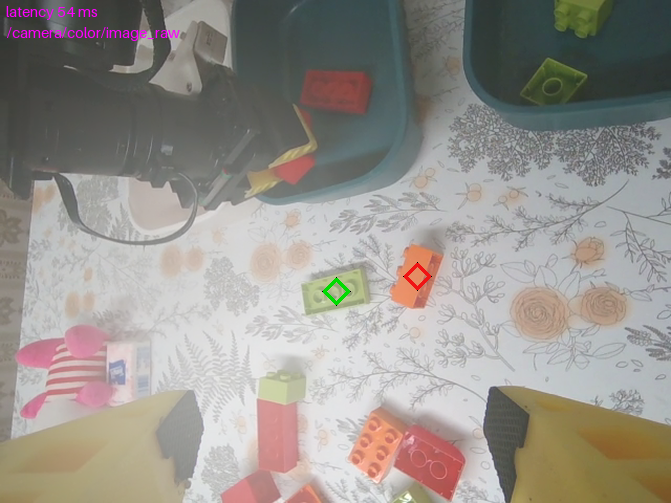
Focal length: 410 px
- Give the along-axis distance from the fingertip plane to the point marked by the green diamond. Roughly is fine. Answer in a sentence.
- I'd say 257 mm.
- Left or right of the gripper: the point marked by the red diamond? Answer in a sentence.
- I'm going with right.
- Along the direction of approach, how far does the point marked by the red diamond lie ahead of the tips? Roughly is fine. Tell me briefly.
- About 209 mm, forward only.
